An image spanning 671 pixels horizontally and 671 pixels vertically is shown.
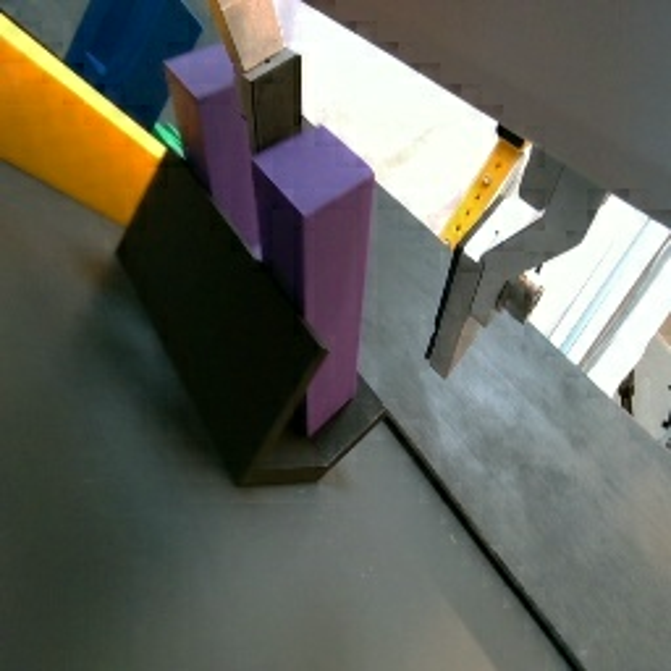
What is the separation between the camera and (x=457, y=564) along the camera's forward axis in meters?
0.254

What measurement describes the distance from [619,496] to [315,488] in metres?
0.300

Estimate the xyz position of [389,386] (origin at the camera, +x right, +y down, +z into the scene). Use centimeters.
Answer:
(5.7, 3.3, 38.1)

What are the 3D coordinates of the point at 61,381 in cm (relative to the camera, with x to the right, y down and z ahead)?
(-7.7, 0.9, 11.8)

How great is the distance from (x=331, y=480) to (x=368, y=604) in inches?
2.26

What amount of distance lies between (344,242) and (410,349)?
0.277 meters

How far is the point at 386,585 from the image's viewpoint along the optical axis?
0.173 metres

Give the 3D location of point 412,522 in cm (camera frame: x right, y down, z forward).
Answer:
(5.2, 8.4, 24.9)

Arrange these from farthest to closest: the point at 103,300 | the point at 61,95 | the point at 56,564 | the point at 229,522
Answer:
the point at 61,95 → the point at 103,300 → the point at 229,522 → the point at 56,564

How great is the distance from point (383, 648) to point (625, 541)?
28.5cm

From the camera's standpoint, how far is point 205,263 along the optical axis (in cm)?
17.0

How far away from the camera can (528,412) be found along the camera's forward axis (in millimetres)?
379

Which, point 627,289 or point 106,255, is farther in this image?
point 627,289

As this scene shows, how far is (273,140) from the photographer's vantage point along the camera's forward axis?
146mm

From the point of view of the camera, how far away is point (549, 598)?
0.966 ft

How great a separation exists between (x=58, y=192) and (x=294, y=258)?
0.143 meters

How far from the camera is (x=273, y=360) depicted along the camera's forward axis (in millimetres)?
145

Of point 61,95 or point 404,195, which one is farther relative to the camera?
point 404,195

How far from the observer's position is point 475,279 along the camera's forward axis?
105 mm

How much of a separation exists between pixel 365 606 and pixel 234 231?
0.119m

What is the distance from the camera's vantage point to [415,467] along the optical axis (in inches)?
13.47

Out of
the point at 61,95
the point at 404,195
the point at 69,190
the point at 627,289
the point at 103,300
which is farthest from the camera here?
the point at 404,195

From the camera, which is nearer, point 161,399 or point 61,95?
point 161,399
